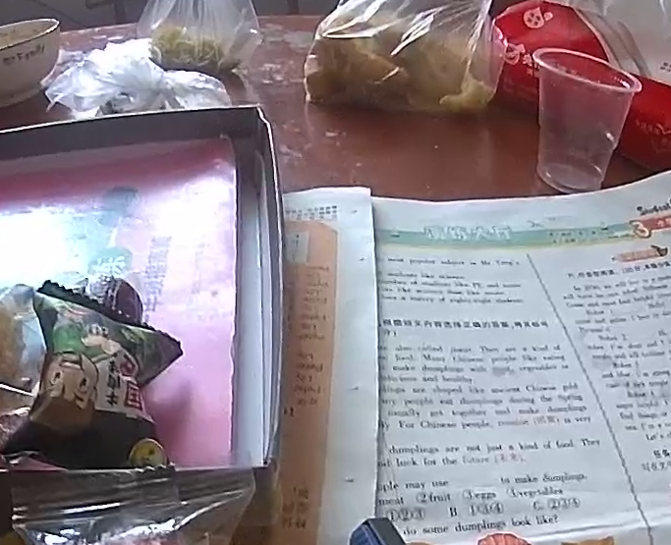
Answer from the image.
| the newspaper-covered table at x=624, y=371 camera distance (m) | 0.229 |
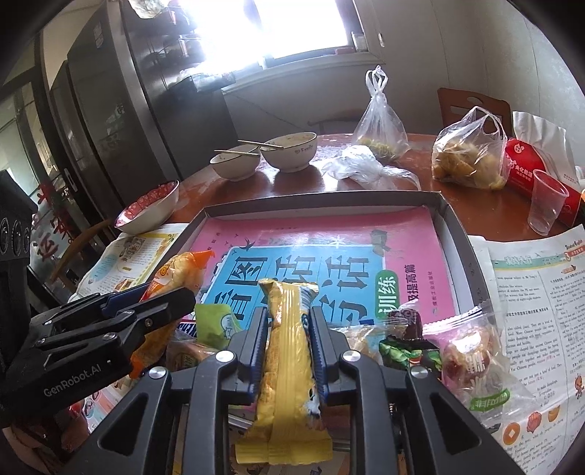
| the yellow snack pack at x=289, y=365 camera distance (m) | 0.088 |
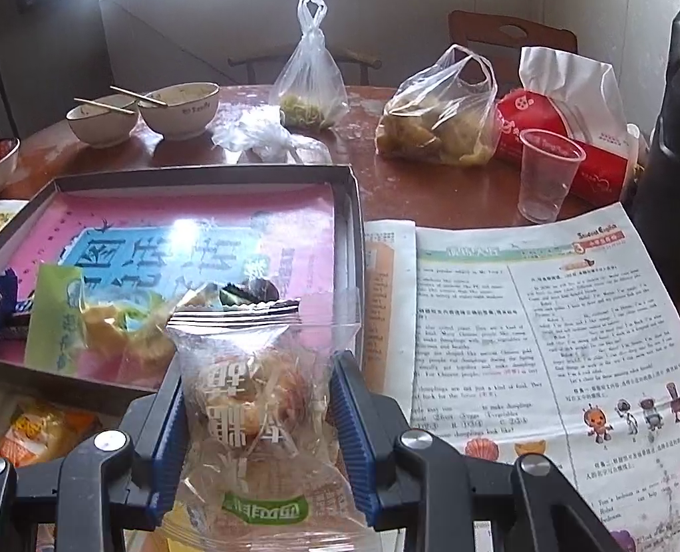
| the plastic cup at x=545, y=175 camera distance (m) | 0.332 |
